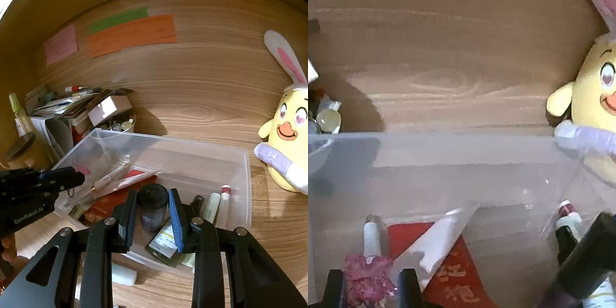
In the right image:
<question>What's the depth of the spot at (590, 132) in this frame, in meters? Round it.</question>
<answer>0.32 meters</answer>
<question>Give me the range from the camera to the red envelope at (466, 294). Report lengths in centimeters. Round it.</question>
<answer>18 centimeters</answer>
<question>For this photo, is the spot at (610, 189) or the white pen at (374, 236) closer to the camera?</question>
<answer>The white pen at (374, 236)</answer>
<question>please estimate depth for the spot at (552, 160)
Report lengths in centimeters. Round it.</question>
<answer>27 centimeters</answer>
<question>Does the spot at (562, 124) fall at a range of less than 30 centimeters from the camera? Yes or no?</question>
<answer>No</answer>
